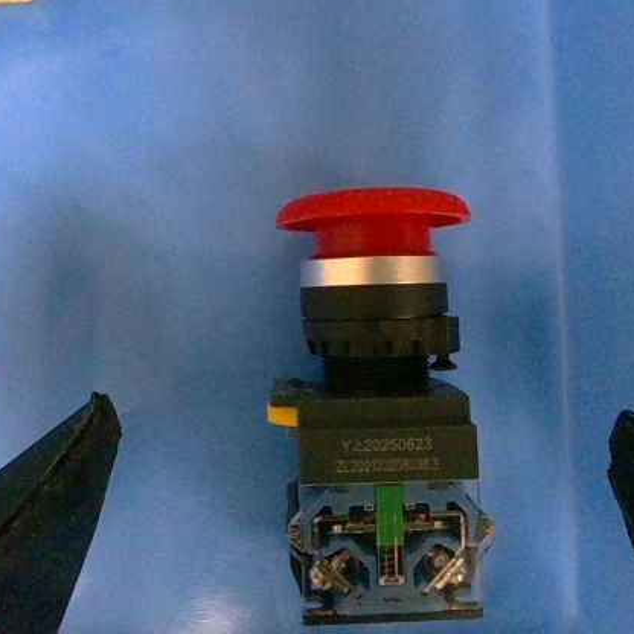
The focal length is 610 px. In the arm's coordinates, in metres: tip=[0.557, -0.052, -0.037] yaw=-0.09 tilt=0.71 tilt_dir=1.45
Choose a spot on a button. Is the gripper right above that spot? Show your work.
Button: at (374, 406)
Going straight down, the gripper lands at: (349, 404)
Error right in the picture ≈ 0.004 m
Error up in the picture ≈ -0.001 m
Picture right, in the arm's axes = (cos(yaw), sin(yaw)) = (cos(-0.09), sin(-0.09)) = (0.996, -0.090)
Picture up, in the arm's axes = (-sin(yaw), cos(yaw)) = (0.090, 0.996)
Move = error right × picture right + error up × picture up = 0.004 × (0.996, -0.090) + (-0.001) × (0.090, 0.996) = (0.004, -0.001) m
New position = tip + move = (0.557, -0.052) + (0.004, -0.001) = (0.561, -0.053) m
Length of the move = √(0.004² + (-0.001)²) = 0.004 m
Lined up (within 0.02 m)? 0.004 < 0.02, so yes
